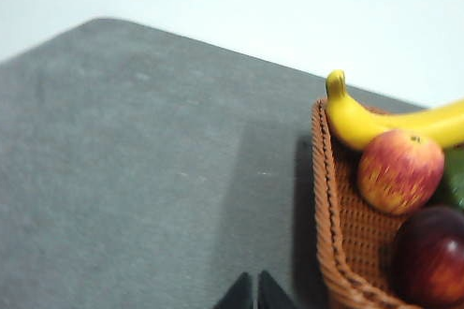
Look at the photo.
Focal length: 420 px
Which way should I jog the tool to line it up with the apple at pixel (439, 252), left or right? -> Right.
How far in front of the end effector tip, along its axis, is the apple at pixel (439, 252)? A rough figure will do. Say it as you would aloud. -> Thirteen centimetres.
